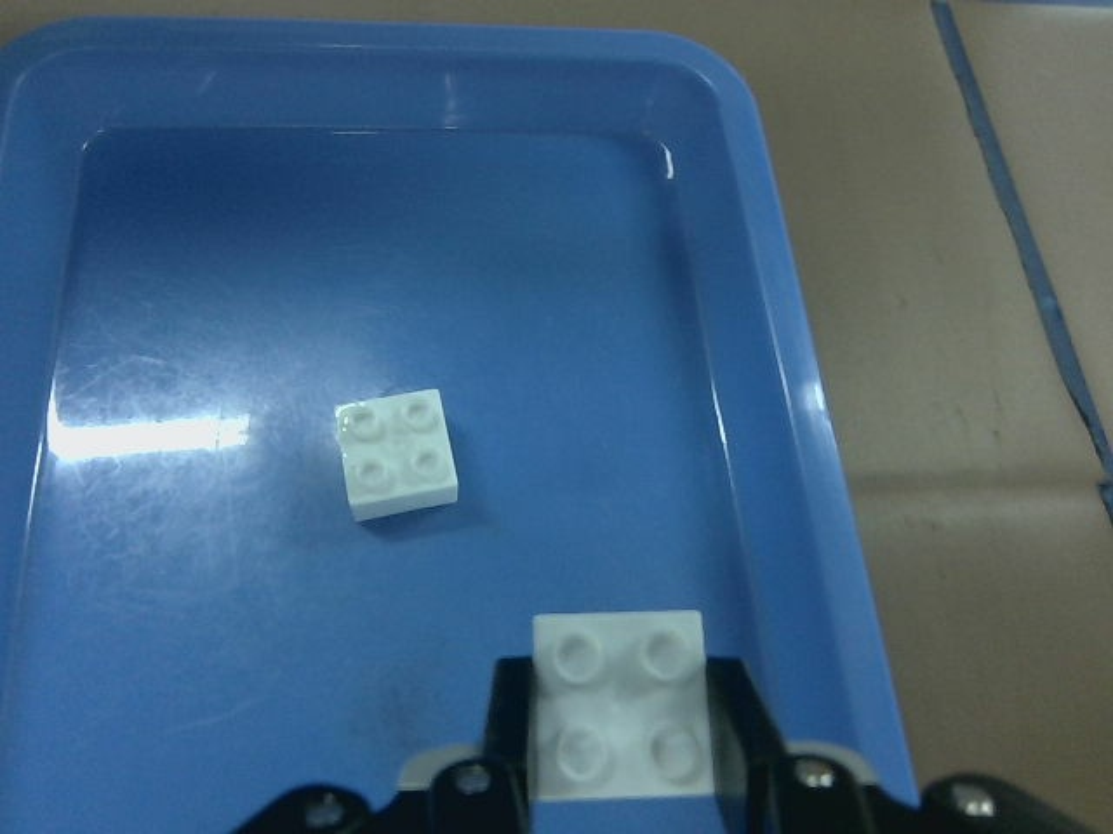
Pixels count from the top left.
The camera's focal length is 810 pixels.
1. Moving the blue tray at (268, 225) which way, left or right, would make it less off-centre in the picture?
right
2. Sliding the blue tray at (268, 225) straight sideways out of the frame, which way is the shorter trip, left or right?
left
